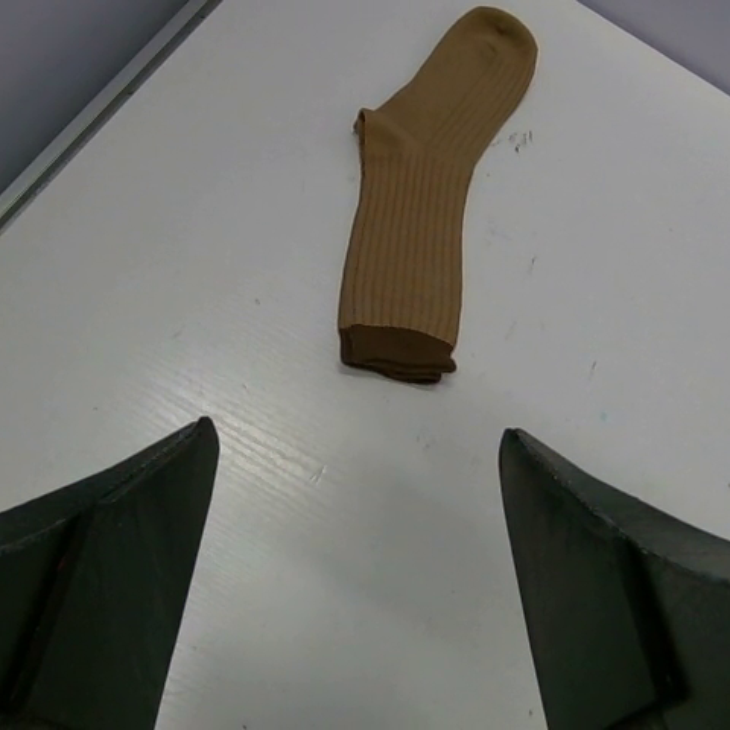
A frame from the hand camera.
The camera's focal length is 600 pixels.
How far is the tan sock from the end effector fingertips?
0.340 metres

